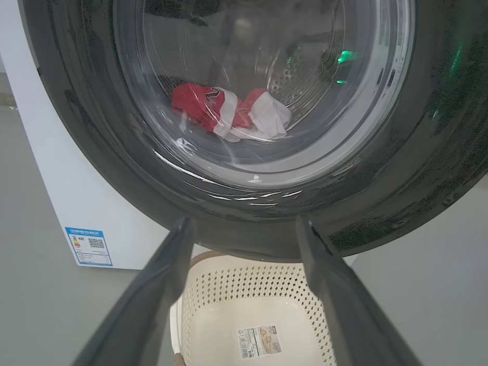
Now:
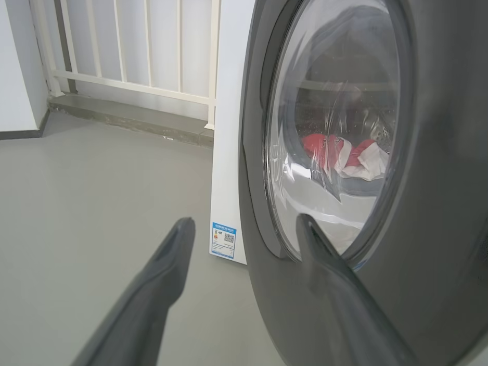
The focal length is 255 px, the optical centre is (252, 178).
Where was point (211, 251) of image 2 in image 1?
[79, 263]
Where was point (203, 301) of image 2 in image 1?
[72, 334]
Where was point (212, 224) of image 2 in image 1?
[66, 230]
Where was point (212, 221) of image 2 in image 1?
[64, 226]
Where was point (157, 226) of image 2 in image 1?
[1, 238]
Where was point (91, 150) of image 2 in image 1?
out of view
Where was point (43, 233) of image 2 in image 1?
out of view
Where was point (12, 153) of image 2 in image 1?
out of view
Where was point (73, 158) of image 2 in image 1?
out of view
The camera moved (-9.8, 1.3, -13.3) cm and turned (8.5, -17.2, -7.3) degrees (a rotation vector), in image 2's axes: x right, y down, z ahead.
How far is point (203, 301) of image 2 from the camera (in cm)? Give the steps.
Same point in image 1: (72, 334)
Lens distortion: too large to triangulate
Depth by eye ≈ 59.2 cm
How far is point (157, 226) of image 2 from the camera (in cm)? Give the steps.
Same point in image 1: (1, 238)
Lens distortion: too large to triangulate
Depth by eye ≈ 79.9 cm
